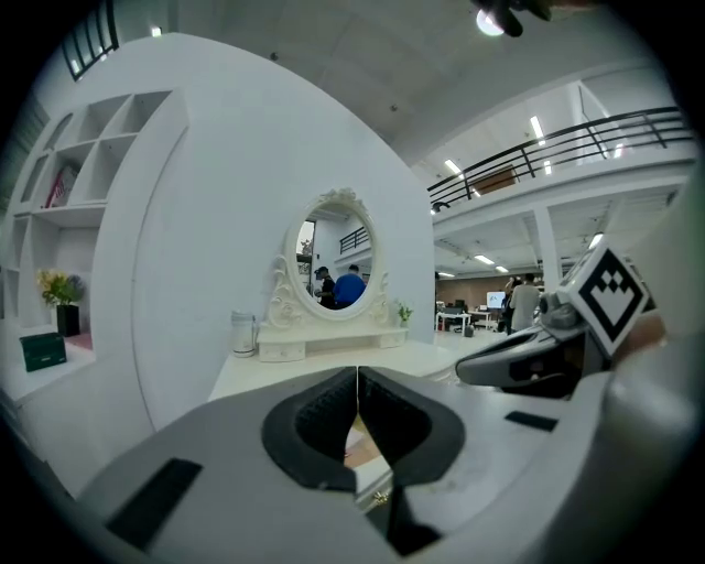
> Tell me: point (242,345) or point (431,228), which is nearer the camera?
point (242,345)
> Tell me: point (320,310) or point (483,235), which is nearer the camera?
point (320,310)
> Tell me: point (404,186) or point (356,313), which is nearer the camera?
point (356,313)
